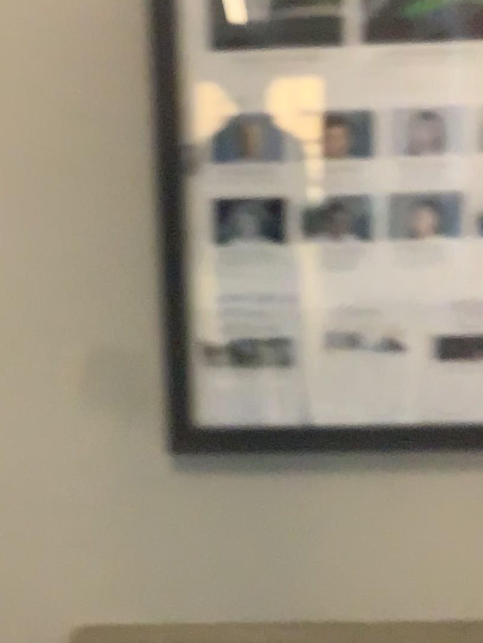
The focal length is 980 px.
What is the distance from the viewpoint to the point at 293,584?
1.97m

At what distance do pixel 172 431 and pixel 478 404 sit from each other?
23.0 inches

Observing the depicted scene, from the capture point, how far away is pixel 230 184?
1.79 meters

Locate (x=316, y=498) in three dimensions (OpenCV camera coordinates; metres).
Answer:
(0.15, 0.35, 1.92)

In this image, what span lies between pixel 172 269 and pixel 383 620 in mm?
827

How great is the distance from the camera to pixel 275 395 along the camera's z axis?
1.87 metres

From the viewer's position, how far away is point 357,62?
177 cm

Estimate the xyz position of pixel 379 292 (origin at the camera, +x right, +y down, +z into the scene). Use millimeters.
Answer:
(254, -54, 1818)

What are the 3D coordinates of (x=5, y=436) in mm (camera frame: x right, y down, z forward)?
(-467, 227, 1922)

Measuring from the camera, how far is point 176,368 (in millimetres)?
1878

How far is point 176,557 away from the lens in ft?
6.46

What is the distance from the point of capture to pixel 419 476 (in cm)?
190

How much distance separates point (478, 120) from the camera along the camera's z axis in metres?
1.79

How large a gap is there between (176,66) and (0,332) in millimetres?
599

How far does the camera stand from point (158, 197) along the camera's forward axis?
1832mm
